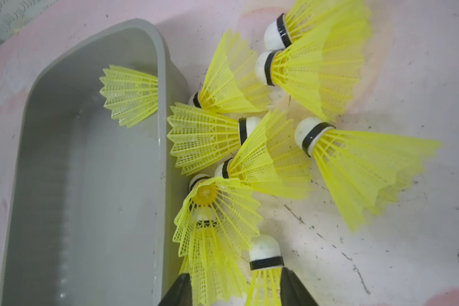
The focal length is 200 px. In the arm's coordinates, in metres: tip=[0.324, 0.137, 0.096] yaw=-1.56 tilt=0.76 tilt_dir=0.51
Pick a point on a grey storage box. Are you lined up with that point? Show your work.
Grey storage box: pixel (163, 152)
Where the gripper would land, going straight down: (266, 258)
Gap right in the picture ≈ -0.068 m
Gap up in the picture ≈ 0.074 m
Picture right, in the arm's axes = (cos(yaw), sin(yaw)) = (cos(-1.56), sin(-1.56)) = (0.011, -1.000)
Picture up, in the arm's axes = (-sin(yaw), cos(yaw)) = (1.000, 0.011)
Move = gap right × picture right + gap up × picture up = -0.068 × (0.011, -1.000) + 0.074 × (1.000, 0.011) = (0.073, 0.069) m
New position = tip + move = (0.324, 0.137) + (0.073, 0.069) = (0.397, 0.206) m
Length of the move = √(0.073² + 0.069²) = 0.100 m
Lined up (within 0.02 m)? 0.100 ≥ 0.02, so no
